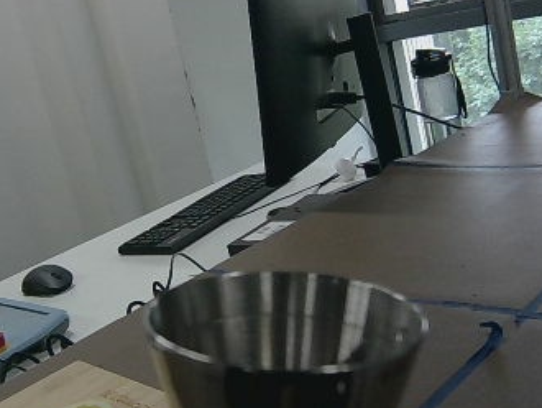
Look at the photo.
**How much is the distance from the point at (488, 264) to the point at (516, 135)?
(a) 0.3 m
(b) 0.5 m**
b

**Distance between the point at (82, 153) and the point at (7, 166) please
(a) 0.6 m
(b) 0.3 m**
b

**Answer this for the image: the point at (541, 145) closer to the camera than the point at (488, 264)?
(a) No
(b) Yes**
a

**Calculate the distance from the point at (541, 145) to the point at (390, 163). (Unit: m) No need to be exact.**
0.2 m

